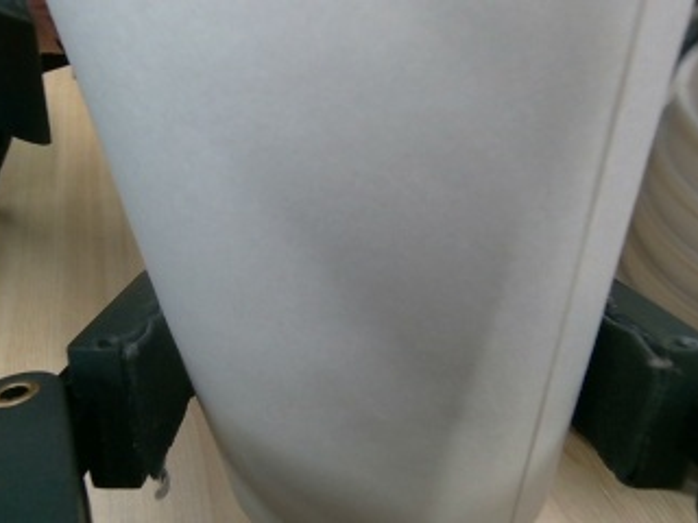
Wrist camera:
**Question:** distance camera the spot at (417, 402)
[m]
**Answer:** 0.061

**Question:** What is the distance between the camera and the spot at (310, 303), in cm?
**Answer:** 5.4

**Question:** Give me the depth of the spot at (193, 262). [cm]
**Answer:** 5.6

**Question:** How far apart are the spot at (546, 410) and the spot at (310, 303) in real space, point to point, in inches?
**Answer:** 1.5

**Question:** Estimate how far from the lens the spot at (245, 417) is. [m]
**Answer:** 0.069

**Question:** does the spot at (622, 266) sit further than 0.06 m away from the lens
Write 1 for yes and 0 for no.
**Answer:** 1

